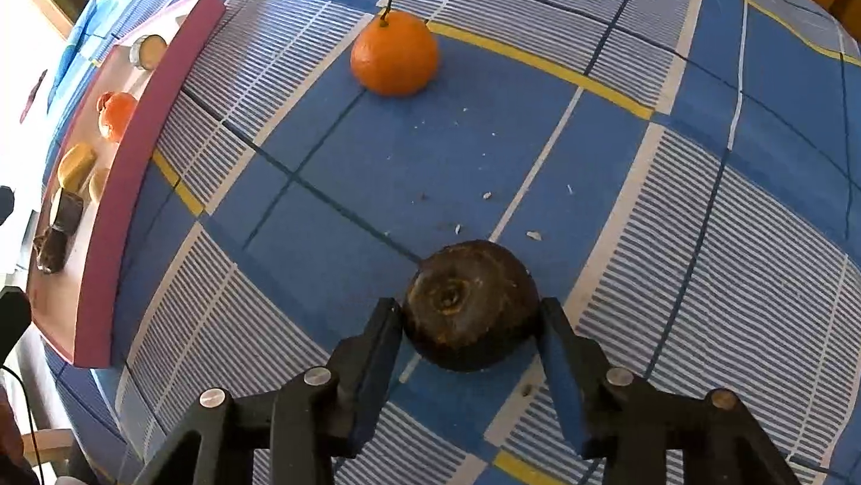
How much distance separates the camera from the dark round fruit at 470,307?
The camera is 107 mm from the dark round fruit at 470,307.
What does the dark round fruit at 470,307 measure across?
My estimate is 43 mm.
